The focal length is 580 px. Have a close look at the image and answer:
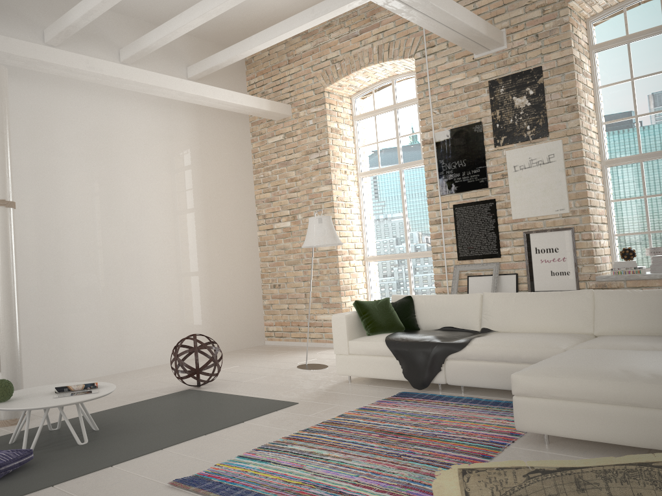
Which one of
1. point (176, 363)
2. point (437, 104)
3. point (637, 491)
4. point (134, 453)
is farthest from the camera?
point (437, 104)

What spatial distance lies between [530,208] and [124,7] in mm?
5636

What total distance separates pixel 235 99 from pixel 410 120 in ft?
8.15

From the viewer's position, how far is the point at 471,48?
6800 mm

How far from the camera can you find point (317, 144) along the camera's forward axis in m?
8.50

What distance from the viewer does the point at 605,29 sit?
691 cm

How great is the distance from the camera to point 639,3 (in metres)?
6.72

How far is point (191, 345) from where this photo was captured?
8.00m

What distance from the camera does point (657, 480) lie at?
2.61 m

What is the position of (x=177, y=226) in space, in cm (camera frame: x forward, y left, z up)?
(797, 217, 30)

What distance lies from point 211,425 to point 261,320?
4.91 m

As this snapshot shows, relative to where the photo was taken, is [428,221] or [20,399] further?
[428,221]

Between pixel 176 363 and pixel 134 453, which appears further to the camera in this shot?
pixel 176 363

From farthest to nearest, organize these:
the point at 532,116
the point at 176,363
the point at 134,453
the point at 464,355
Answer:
the point at 532,116 > the point at 176,363 > the point at 464,355 > the point at 134,453

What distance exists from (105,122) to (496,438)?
19.4 ft

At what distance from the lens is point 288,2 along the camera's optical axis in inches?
308

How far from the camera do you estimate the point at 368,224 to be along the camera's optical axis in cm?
882

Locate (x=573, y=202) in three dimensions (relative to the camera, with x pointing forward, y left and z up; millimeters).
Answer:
(6470, -2514, 474)

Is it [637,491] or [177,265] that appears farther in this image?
[177,265]

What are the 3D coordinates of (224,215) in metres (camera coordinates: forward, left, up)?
(8.70, 1.63, 0.49)

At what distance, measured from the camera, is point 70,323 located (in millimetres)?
6568

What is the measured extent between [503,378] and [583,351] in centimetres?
76

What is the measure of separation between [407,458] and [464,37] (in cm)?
472
